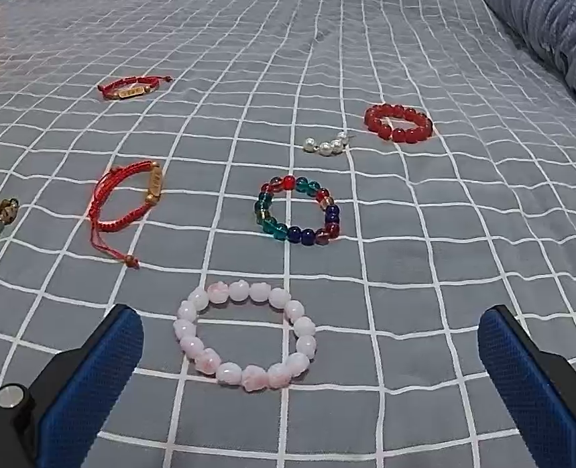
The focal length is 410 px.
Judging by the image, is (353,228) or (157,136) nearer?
(353,228)

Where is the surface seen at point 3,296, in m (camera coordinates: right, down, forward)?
(-0.179, 0.043, 0.213)

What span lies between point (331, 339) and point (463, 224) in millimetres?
147

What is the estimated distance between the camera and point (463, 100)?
480 mm

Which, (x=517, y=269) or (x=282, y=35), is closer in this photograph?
(x=517, y=269)

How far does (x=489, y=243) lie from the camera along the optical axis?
27.9 cm

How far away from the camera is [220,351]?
0.206m

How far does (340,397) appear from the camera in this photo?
19.2cm

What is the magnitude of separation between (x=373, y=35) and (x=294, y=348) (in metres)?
0.652

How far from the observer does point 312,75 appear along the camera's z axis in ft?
1.634

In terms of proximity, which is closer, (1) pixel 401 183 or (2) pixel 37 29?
(1) pixel 401 183

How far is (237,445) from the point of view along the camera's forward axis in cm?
17.0

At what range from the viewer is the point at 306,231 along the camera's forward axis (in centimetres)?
27.0

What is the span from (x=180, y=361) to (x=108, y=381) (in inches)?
4.40

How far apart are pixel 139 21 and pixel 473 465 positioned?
842 mm

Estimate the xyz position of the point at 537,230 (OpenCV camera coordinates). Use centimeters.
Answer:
(20.0, 0.1, 29.0)

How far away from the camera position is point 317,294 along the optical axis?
0.242 m
